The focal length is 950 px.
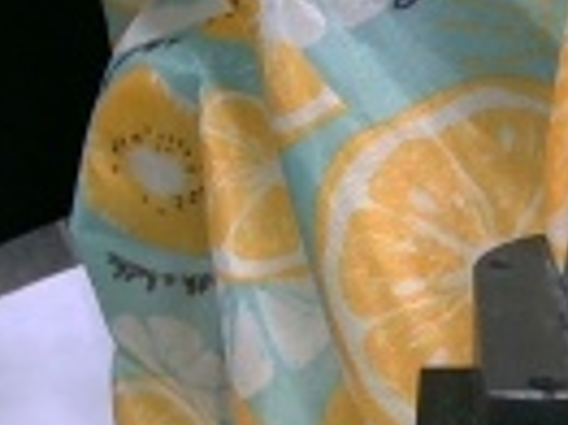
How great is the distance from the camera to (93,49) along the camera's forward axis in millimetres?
1336

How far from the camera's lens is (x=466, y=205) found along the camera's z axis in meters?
0.15

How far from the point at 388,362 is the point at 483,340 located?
61 millimetres

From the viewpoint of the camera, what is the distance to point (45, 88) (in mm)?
1335

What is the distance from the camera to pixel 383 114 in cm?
15.5

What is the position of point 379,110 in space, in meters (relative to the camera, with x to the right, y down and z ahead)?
(0.016, -0.017, 0.156)

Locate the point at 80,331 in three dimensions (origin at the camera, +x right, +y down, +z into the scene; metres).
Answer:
(-0.078, 0.048, 0.393)

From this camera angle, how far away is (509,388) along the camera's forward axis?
0.255 feet

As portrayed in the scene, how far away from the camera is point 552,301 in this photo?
94 millimetres

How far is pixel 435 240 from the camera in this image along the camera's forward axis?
0.486 ft

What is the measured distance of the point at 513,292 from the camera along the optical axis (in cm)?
9.6

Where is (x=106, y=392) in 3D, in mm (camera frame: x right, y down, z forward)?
(-63, 67, 363)

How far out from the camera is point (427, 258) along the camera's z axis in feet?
0.48
